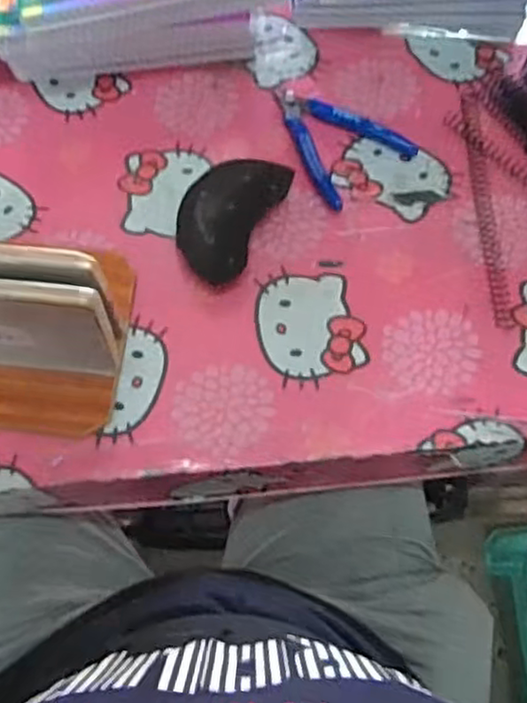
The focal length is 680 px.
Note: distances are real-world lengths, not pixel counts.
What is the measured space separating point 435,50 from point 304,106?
5.28 inches

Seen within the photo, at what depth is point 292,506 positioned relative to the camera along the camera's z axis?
53.8 cm

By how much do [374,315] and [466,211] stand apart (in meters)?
0.114

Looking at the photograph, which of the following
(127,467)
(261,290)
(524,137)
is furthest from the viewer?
(524,137)

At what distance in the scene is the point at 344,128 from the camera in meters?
0.541

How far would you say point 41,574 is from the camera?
0.494m

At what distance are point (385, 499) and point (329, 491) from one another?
4.3 centimetres

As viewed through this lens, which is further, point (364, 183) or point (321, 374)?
point (364, 183)

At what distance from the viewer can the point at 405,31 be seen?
23.05 inches

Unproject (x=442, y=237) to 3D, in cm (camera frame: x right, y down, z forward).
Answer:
(13.3, -8.5, 51.1)

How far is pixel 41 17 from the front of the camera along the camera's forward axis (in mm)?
465

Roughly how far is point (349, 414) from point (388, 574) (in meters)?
0.127

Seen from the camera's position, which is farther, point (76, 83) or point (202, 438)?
point (76, 83)

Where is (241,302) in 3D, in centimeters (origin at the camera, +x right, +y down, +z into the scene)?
(-1.6, -3.5, 48.5)

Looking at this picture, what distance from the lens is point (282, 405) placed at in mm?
461

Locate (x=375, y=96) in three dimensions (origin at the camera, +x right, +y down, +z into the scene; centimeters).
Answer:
(9.2, -20.9, 55.5)

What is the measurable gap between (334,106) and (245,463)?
0.960 ft

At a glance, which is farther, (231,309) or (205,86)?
(205,86)

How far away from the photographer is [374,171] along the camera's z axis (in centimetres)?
53.1

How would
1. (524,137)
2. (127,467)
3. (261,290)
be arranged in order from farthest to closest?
(524,137) → (261,290) → (127,467)

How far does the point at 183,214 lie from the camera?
495 millimetres

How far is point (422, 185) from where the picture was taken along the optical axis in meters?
0.527
